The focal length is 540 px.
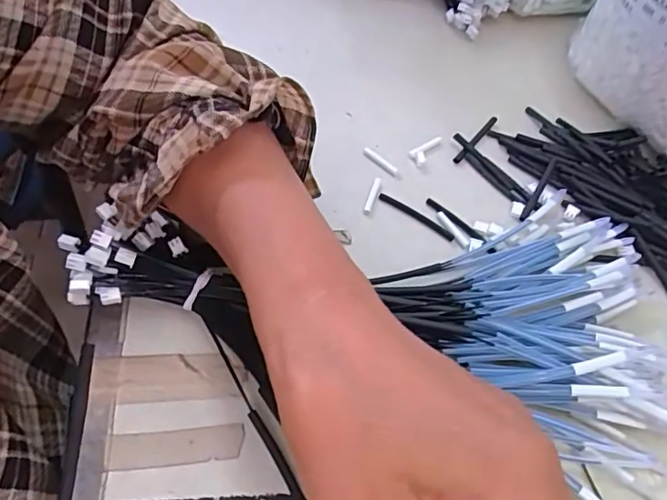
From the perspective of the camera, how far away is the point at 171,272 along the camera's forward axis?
0.809 feet

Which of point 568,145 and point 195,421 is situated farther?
point 568,145

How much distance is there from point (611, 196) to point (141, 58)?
26.4cm

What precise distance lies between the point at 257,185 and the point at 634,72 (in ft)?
0.838

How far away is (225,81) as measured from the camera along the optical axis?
0.239m

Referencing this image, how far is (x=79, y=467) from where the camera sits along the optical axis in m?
0.221

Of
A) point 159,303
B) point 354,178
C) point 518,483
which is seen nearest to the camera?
point 518,483

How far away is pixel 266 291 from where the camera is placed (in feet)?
0.575

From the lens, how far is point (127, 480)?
22.1 centimetres

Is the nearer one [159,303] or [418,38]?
[159,303]

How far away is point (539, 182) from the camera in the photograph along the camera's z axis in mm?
323

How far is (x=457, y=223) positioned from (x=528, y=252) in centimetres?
4.2

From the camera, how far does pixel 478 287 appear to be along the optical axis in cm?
26.1

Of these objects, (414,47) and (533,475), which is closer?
(533,475)

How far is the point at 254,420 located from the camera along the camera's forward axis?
0.764ft

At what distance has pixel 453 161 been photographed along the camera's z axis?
0.333 metres

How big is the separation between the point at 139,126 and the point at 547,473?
19.8 cm

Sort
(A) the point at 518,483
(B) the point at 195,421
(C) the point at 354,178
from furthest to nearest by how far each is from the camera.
1. (C) the point at 354,178
2. (B) the point at 195,421
3. (A) the point at 518,483

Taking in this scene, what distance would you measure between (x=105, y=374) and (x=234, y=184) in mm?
113

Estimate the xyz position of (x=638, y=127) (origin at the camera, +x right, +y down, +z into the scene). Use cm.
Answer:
(19.3, -7.8, 33.6)

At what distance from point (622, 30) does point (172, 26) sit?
0.260 metres

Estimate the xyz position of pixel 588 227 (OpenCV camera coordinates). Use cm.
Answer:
(14.4, -1.3, 30.0)

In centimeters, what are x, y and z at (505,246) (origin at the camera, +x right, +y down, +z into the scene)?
(9.4, -0.2, 29.1)
